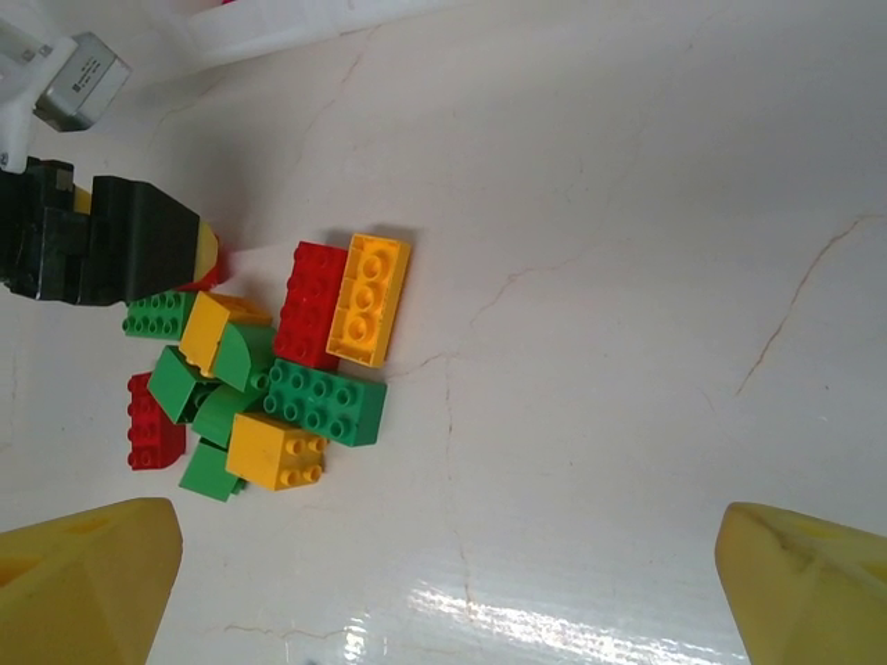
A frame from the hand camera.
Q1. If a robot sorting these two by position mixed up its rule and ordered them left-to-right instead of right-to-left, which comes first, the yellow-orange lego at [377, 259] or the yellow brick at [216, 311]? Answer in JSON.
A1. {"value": "the yellow brick"}

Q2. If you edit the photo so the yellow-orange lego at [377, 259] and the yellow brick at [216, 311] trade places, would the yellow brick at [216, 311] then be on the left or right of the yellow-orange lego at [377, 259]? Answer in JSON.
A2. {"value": "right"}

